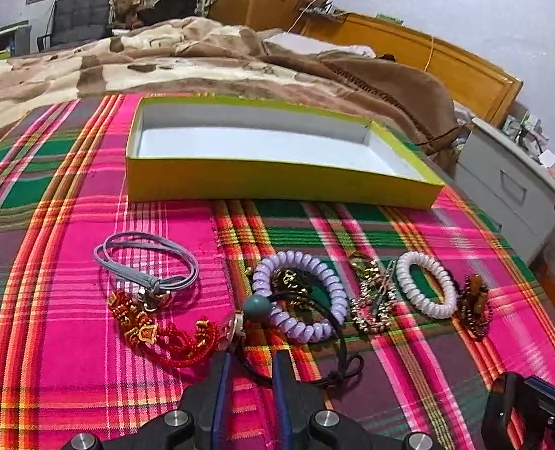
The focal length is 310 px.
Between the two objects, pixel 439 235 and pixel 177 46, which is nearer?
pixel 439 235

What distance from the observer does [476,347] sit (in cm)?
16.5

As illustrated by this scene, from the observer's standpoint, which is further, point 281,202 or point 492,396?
point 281,202

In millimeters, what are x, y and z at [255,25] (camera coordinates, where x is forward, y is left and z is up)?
(1722, 111, 1341)

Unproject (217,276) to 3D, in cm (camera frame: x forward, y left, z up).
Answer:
(16.0, 3.2, -2.7)

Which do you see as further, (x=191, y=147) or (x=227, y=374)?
(x=191, y=147)

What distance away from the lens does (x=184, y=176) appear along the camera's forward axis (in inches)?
7.56

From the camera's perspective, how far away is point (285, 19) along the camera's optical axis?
1744 millimetres

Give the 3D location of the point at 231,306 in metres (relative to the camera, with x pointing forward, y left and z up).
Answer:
(0.147, 0.023, -0.040)

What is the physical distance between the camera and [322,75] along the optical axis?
3.243 feet

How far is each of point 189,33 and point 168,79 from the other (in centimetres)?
72.2

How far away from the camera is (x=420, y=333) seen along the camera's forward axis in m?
0.163

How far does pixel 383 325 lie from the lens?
159 millimetres

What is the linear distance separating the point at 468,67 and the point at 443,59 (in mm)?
133

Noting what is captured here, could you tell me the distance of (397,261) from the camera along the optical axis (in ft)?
0.674

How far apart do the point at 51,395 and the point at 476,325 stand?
25.2cm

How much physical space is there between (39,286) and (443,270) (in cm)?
26.4

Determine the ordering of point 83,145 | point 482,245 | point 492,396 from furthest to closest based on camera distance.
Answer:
point 482,245
point 83,145
point 492,396

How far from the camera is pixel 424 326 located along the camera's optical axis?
16.8 centimetres

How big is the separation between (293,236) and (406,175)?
19.3 centimetres

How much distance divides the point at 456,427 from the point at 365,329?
79 millimetres

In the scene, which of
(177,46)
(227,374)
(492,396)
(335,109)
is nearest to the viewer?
(227,374)

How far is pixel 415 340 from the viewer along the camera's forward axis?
0.158 meters
